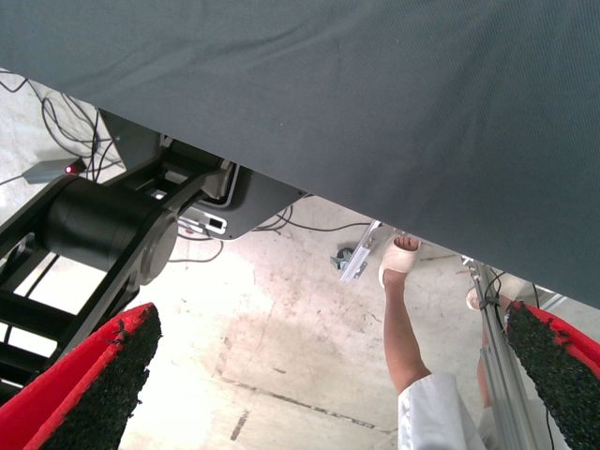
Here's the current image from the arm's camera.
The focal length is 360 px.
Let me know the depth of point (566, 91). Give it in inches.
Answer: Approximately 7.2 in.
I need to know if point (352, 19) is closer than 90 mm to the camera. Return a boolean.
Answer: False
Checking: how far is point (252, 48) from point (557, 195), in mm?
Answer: Approximately 200 mm.
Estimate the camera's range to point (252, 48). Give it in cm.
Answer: Approximately 19.8 cm.
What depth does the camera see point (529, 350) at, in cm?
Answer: Approximately 8.9 cm.
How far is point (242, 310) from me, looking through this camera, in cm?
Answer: Approximately 149.8 cm.
